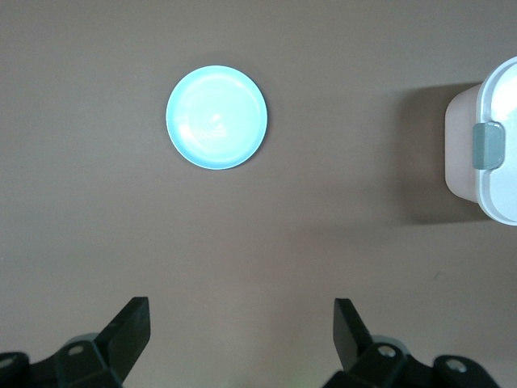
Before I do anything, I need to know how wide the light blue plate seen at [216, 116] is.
approximately 185 mm
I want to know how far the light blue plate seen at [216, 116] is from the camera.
approximately 582 mm
